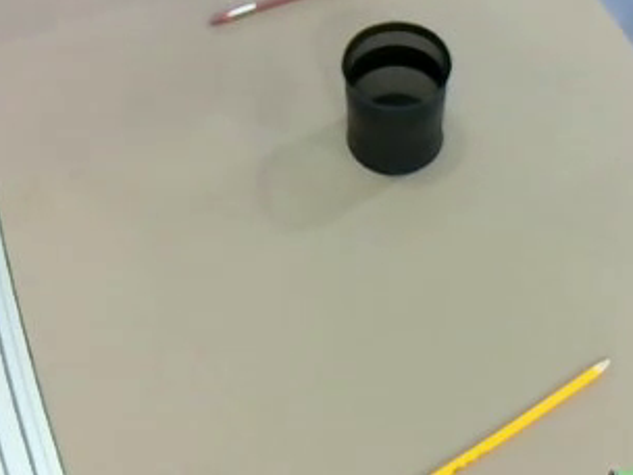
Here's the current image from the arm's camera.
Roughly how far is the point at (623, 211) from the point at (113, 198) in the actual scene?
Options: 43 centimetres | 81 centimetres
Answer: 43 centimetres
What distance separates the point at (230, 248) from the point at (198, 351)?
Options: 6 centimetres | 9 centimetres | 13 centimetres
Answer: 9 centimetres
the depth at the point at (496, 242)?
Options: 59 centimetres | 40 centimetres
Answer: 59 centimetres
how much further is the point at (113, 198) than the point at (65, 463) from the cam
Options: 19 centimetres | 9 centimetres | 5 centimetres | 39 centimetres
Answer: 9 centimetres
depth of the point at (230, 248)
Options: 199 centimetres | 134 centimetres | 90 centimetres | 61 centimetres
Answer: 61 centimetres
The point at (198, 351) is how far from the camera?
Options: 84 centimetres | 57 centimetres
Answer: 57 centimetres
